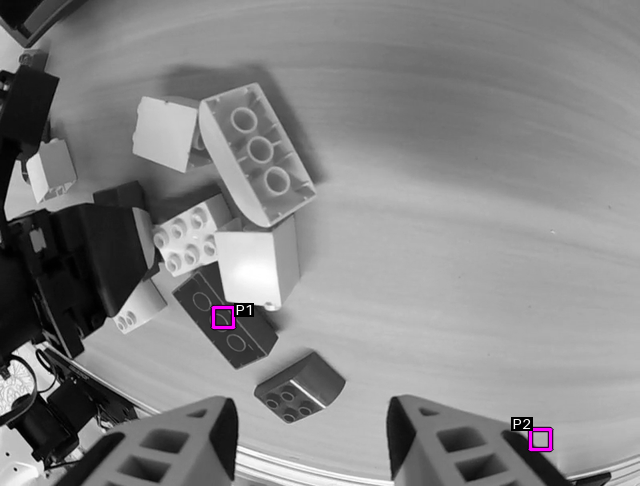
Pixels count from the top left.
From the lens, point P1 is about 18.8 centimetres away.
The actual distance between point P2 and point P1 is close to 26.7 centimetres.
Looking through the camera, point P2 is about 19.1 centimetres away.
